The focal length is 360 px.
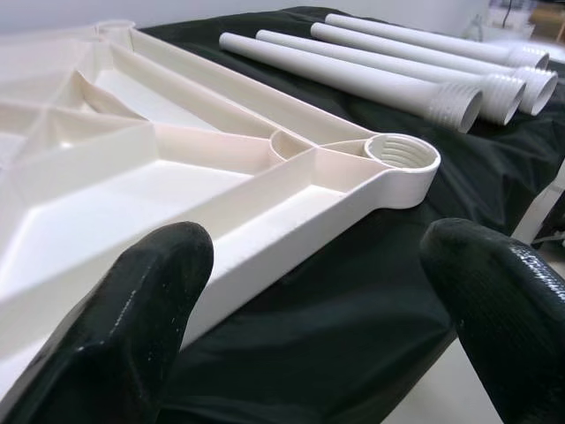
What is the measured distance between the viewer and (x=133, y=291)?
0.062m

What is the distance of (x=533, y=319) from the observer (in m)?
0.061

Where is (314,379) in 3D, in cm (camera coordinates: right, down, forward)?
(1.4, 7.3, 15.5)

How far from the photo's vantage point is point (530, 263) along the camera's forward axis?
2.63 inches

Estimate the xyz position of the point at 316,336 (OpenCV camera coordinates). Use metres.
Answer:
(0.016, 0.060, 0.171)

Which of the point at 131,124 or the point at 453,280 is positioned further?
the point at 131,124

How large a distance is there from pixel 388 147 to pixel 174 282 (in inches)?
8.74

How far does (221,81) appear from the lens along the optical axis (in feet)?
1.137

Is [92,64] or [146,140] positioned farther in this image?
[92,64]

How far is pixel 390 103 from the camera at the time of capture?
0.360m

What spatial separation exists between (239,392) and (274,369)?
0.018m

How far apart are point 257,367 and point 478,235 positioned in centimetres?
11.5

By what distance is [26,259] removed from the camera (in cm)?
18.9

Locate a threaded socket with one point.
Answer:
[403, 155]

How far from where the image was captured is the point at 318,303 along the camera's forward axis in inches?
7.32

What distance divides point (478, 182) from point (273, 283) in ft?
0.624

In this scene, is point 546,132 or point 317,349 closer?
point 317,349

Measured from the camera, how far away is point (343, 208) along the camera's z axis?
0.206 m
